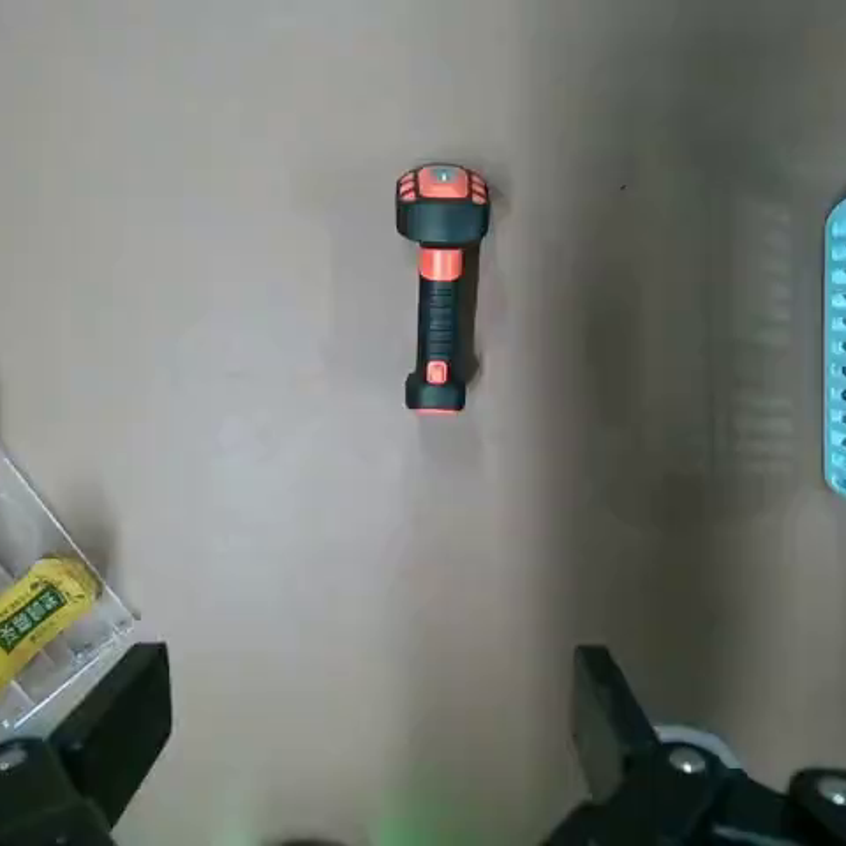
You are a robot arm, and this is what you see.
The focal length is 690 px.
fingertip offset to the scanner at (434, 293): right by 2 cm / up by 11 cm / forward by 37 cm
